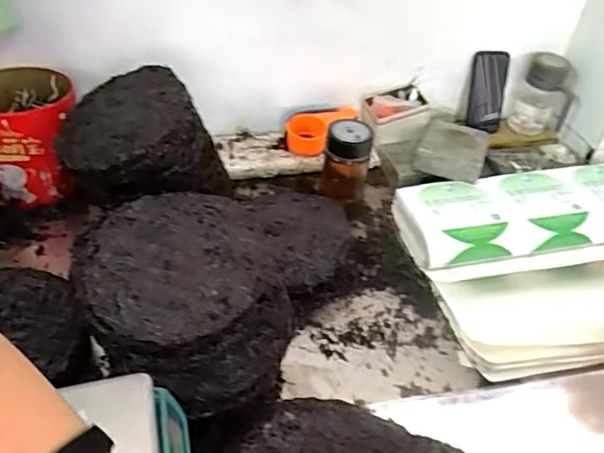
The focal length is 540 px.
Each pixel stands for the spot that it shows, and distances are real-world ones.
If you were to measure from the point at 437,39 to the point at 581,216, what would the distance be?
43.2cm

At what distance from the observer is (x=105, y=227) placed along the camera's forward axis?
62.5cm

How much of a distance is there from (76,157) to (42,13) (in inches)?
25.99

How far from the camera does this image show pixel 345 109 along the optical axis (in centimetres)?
103.9

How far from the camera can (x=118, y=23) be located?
1.173 meters

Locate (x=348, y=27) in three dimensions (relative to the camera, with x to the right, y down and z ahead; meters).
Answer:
(0.085, -0.357, 0.969)

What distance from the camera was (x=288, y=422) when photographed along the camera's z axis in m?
0.613

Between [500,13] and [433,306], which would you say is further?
[500,13]

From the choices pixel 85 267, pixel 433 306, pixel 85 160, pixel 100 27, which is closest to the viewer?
pixel 85 267

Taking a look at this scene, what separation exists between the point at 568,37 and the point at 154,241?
1.020 metres

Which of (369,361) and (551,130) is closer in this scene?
(369,361)

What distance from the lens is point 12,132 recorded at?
82.5cm

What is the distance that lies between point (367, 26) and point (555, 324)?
602 mm

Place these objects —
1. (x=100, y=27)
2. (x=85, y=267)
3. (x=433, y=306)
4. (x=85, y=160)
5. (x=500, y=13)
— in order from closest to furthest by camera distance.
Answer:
1. (x=85, y=267)
2. (x=85, y=160)
3. (x=433, y=306)
4. (x=500, y=13)
5. (x=100, y=27)

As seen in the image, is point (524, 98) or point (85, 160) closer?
point (85, 160)

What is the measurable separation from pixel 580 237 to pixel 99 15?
1062mm

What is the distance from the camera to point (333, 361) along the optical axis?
0.749m

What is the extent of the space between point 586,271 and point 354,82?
0.543m

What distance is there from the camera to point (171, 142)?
743mm

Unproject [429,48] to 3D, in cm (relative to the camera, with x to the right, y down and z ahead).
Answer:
(25.1, -35.0, 105.8)

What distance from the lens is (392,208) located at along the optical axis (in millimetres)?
973

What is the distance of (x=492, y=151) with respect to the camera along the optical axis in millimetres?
1072

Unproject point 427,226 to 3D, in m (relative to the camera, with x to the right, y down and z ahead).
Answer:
(0.211, 0.001, 0.902)
